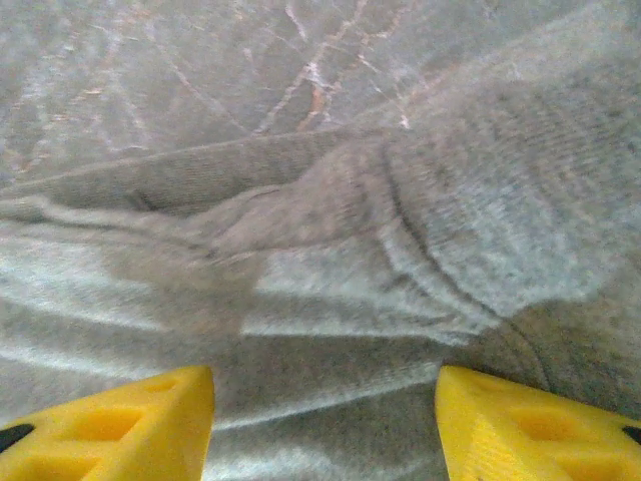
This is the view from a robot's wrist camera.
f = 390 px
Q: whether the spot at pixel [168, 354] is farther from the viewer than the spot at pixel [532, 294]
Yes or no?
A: yes
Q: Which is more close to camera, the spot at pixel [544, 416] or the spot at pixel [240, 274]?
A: I'd say the spot at pixel [544, 416].
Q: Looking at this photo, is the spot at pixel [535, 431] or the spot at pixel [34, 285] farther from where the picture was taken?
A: I think the spot at pixel [34, 285].
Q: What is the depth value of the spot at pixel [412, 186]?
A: 3.7 inches, roughly.
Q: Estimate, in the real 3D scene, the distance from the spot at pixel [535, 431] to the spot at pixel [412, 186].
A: Estimated: 2.2 inches.
